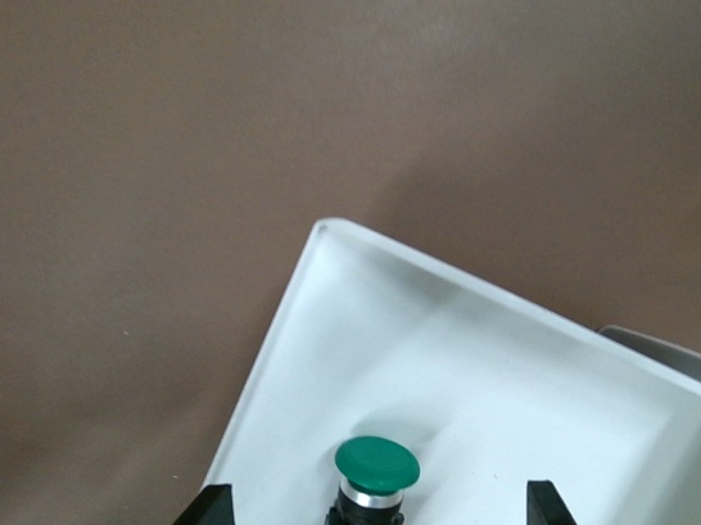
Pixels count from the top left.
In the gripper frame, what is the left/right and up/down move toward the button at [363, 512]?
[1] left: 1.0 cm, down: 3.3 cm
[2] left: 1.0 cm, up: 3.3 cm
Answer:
[1]
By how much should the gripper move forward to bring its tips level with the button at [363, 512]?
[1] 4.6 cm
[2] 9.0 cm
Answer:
[1]
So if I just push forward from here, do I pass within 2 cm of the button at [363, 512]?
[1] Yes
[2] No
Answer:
[2]
